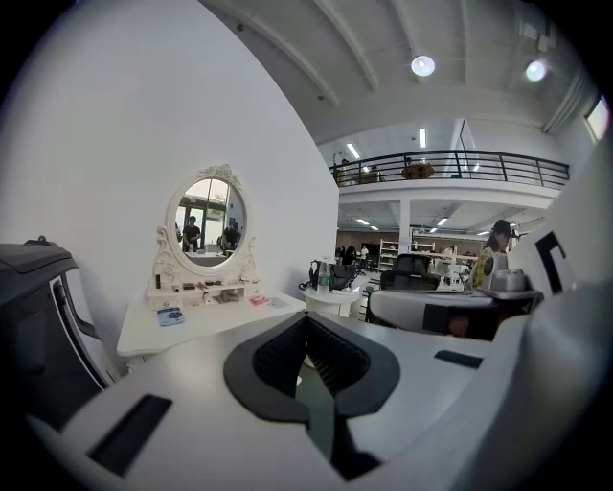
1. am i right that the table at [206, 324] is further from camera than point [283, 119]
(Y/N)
N
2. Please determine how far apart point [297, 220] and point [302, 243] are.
0.25 meters
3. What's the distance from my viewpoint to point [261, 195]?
1.06 meters
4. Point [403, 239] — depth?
3.08 meters
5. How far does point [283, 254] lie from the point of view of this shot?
1.32 meters
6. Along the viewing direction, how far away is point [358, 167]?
3.88 meters
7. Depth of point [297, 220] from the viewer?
1.43 meters
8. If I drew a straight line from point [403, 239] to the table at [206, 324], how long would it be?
3.82 meters
